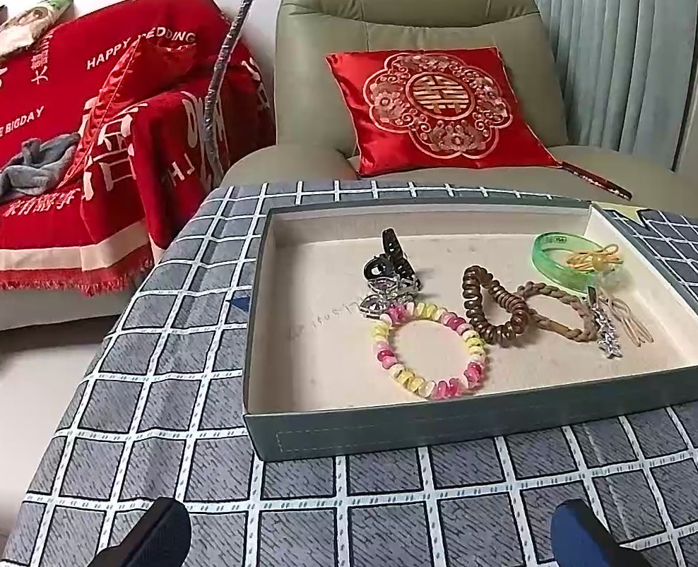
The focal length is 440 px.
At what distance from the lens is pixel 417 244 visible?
34.9 cm

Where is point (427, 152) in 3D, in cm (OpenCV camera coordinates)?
(14.7, -25.7, 80.9)

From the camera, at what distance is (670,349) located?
242 millimetres

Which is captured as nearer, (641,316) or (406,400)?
(406,400)

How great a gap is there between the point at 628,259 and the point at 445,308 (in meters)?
0.177

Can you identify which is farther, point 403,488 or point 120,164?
point 120,164

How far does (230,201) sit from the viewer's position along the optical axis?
452 millimetres

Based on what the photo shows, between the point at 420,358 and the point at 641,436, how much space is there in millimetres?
135

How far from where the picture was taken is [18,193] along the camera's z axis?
89.2cm

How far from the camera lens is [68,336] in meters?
1.142

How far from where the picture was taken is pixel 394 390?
0.221 meters

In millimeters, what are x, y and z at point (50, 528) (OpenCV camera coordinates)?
(-155, 112, 156)

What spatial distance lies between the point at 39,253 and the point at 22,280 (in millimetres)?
101

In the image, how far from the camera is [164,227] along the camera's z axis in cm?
79.6

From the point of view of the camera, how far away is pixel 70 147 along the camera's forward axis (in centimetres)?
95.1

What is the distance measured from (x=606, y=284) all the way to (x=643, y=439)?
14.8 centimetres

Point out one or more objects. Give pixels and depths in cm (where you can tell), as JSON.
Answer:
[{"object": "grey-green tray", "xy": [436, 431], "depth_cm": 18.7}, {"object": "silver clip", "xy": [604, 325], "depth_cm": 25.3}, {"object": "brown coil hair tie", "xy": [491, 305]}, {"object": "braided brown tie", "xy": [560, 311]}, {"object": "pink-yellow bead bracelet", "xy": [429, 349]}, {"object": "green bangle", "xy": [574, 259]}]

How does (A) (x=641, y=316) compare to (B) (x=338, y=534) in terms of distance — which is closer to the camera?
(B) (x=338, y=534)
